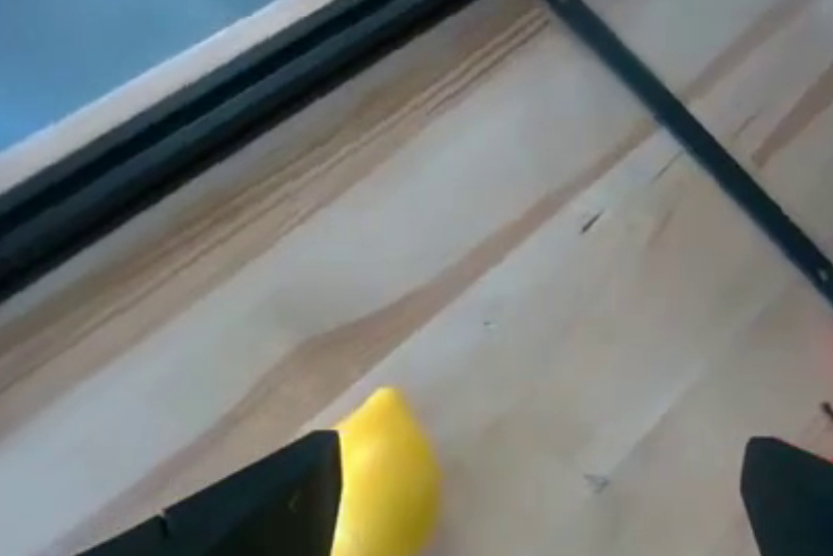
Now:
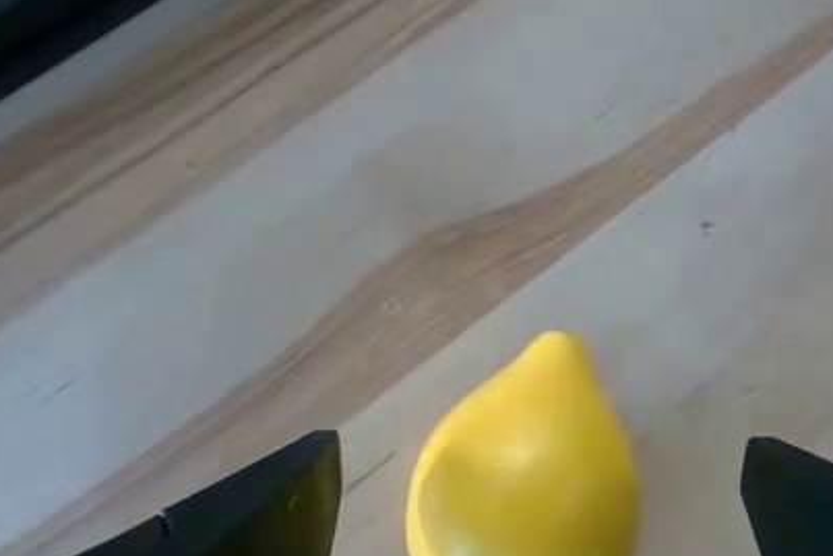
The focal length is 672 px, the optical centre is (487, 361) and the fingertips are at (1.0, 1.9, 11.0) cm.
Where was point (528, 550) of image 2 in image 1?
[371, 511]
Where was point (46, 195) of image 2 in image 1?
[68, 332]
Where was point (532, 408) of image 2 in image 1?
[373, 433]
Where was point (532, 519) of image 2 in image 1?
[373, 493]
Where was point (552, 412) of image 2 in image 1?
[386, 436]
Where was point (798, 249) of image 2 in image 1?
[549, 333]
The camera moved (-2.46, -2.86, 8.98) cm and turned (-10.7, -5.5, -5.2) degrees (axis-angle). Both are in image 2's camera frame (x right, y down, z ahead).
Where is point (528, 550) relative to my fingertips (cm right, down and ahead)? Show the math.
Match in image 1: (371, 511)
Lens distortion: small
With the camera's turn undone = (371, 511) rotated by (10.7, 5.5, 5.2) degrees = (431, 374)
Parallax in y = 374 - 550 = -176 px
Pixels from centre = 374 - 361 = 13 px
Depth = (focal length × move down - pixels from centre × move ahead) / parallax = (672 × (-2.86) - 13 × 8.98) / (-176) = (-1921.92 - 116.74) / (-176) = -2038.66 / (-176) = 11.6 cm
Right of the camera = (x - centre x) × depth / focal length = (528 - 487) × 11.6 / 672 = 0.7 cm
Down from the camera = (y - centre y) × depth / focal length = (550 - 361) × 11.6 / 672 = 3.3 cm
From the fingertips = (right, down, depth) - fingertips = (0.7, 3.3, 11.6) - (1.0, 1.9, 11.0) = (-0.3, 1.4, 0.6) cm
Between the fingers? maybe
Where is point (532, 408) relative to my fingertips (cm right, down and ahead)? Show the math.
Match in image 1: (373, 433)
Lens distortion: small
With the camera's turn undone = (373, 433) rotated by (10.7, 5.5, 5.2) degrees = (438, 299)
Parallax in y = 299 - 408 = -109 px
Pixels from centre = 299 - 361 = -62 px
Depth = (focal length × move down - pixels from centre × move ahead) / parallax = (672 × (-2.86) - (-62) × 8.98) / (-109) = (-1921.92 - (-556.76)) / (-109) = -1365.16 / (-109) = 12.5 cm
Right of the camera = (x - centre x) × depth / focal length = (532 - 487) × 12.5 / 672 = 0.8 cm
Down from the camera = (y - centre y) × depth / focal length = (408 - 361) × 12.5 / 672 = 0.9 cm
From the fingertips = (right, down, depth) - fingertips = (0.8, 0.9, 12.5) - (1.0, 1.9, 11.0) = (-0.2, -1.0, 1.5) cm
Between the fingers? no
